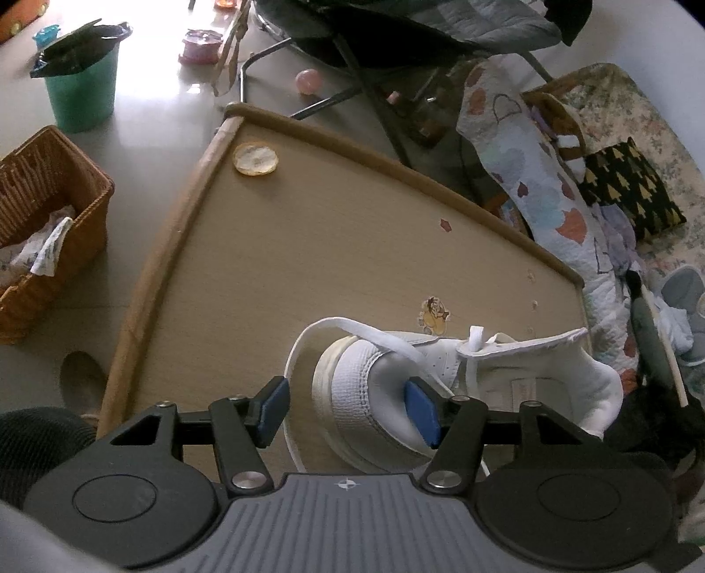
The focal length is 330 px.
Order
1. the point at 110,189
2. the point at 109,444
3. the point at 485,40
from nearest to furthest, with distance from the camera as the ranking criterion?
the point at 109,444 < the point at 110,189 < the point at 485,40

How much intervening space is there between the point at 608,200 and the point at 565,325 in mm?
918

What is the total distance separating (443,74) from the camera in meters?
1.02

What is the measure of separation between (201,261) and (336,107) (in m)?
1.09

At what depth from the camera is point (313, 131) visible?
246 mm

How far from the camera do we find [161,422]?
0.251 feet

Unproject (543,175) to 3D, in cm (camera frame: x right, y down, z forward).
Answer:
(54.0, -36.5, 75.6)

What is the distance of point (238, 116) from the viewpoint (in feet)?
0.73

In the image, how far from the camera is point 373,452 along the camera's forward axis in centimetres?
14.1

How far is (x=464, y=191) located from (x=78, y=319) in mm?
1281

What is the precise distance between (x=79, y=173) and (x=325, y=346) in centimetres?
60.9

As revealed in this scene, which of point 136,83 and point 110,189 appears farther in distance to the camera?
point 136,83

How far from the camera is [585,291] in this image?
67.9 cm

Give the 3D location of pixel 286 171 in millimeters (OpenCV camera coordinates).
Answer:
(-46, -99, 226)

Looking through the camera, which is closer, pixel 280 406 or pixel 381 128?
pixel 280 406

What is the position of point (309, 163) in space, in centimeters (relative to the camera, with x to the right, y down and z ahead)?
(-3.0, -11.1, 24.0)

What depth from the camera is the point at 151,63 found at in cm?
78.4

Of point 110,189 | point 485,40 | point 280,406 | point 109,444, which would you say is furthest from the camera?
point 485,40

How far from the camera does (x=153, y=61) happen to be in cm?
79.2

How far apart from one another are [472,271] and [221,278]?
0.678 feet

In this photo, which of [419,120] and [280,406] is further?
[419,120]

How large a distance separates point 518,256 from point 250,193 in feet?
0.93

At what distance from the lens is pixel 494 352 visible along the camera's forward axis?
0.542 ft
